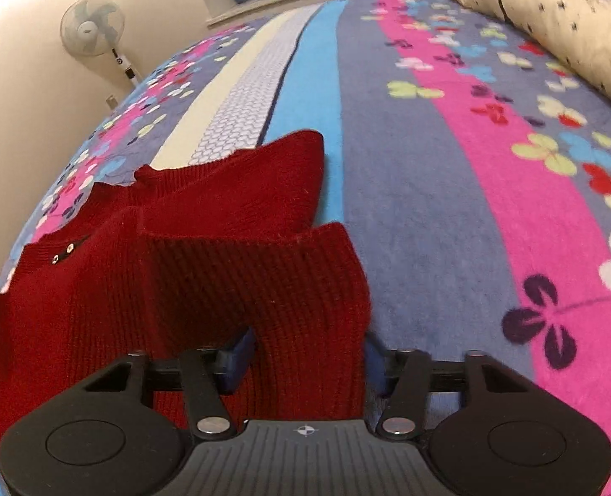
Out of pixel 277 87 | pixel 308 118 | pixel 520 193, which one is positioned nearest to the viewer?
pixel 520 193

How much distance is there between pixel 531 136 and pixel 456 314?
9.58 inches

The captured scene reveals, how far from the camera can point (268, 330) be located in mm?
143

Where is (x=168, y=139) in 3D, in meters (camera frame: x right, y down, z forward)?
(-0.233, -0.186, 0.480)

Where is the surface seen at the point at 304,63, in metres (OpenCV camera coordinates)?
(-0.003, -0.366, 0.548)

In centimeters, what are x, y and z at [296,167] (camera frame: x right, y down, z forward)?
(-0.7, -6.2, 23.6)

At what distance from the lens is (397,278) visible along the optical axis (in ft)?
0.679

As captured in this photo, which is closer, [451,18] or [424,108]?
[424,108]

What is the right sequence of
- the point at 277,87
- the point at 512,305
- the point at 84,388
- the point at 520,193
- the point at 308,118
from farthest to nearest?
the point at 277,87, the point at 308,118, the point at 520,193, the point at 512,305, the point at 84,388

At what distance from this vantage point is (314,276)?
141mm

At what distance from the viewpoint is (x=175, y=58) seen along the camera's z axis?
1.079 metres

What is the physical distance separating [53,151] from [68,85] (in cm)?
45.9

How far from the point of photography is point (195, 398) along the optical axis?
6.5 centimetres

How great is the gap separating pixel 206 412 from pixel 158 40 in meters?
2.279

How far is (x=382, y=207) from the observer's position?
250 millimetres

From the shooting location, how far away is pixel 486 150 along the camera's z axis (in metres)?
0.265

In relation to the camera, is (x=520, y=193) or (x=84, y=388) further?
(x=520, y=193)

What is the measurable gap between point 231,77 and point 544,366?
2.370 ft

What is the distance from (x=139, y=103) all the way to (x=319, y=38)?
0.538m

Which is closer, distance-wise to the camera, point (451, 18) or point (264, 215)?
point (264, 215)

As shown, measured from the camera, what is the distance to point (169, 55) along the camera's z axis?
5.530ft

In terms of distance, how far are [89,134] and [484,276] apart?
6.998 feet

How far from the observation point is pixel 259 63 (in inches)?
24.66
